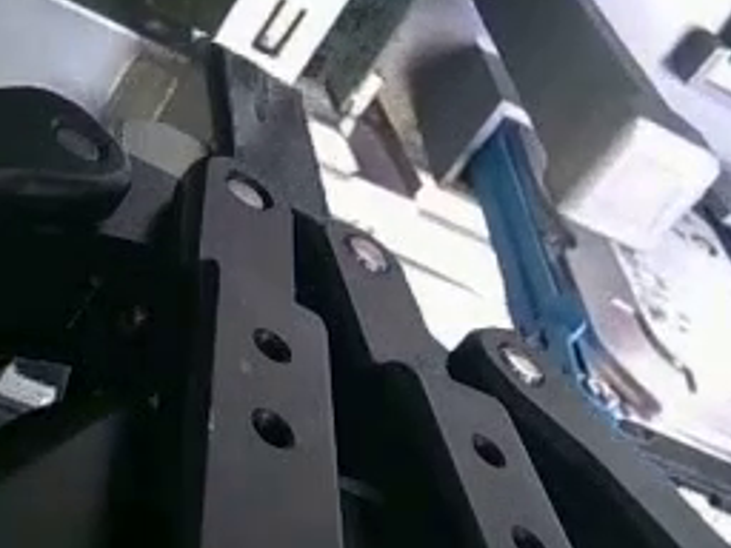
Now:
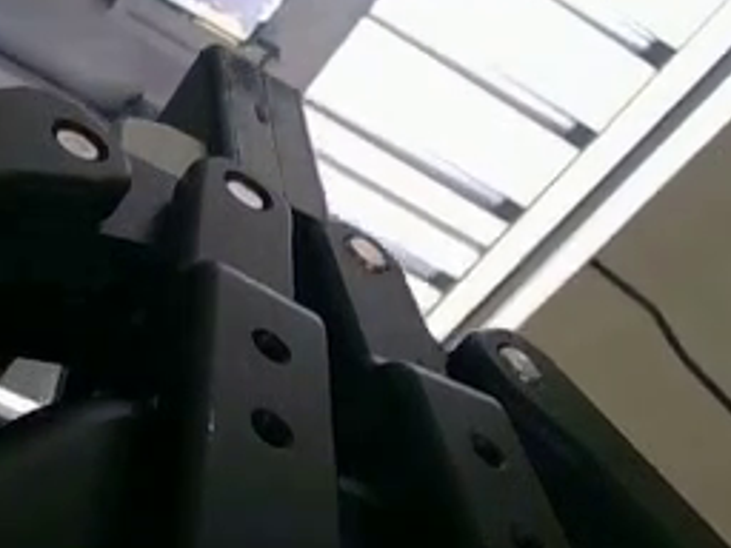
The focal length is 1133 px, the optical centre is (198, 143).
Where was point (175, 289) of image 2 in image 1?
on the gripper
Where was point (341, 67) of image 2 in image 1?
out of view
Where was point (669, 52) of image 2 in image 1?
out of view
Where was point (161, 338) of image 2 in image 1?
on the gripper
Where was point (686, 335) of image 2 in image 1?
out of view
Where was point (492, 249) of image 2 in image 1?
out of view
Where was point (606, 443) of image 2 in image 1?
on the gripper
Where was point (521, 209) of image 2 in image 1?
out of view
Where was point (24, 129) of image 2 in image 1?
on the gripper
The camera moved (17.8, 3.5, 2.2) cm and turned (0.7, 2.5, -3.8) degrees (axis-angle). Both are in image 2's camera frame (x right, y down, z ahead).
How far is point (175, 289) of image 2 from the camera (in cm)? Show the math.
Same point in image 1: it moves with the camera, so can't triangulate
Depth by eye: about 9.8 cm
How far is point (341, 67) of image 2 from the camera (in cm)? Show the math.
Same point in image 1: out of view, so can't triangulate
Depth by eye: about 39.2 cm
